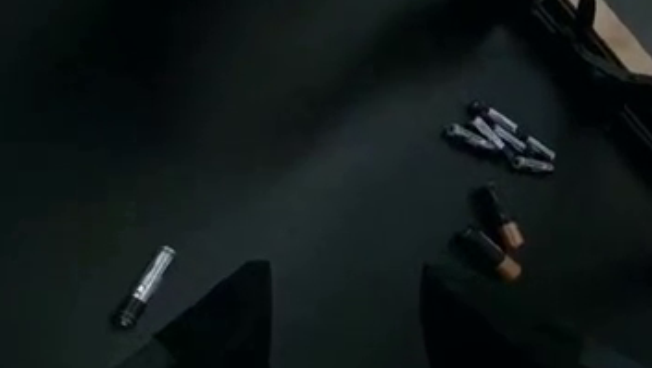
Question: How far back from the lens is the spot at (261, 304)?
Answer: 8.8 centimeters.

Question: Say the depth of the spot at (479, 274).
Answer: 42.8 centimeters.

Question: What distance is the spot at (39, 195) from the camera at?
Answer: 27.8 centimeters.

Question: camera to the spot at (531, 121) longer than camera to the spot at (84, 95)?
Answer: Yep.

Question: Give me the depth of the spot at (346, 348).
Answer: 34.3 centimeters.

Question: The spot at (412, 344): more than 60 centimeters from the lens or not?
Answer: Nope.

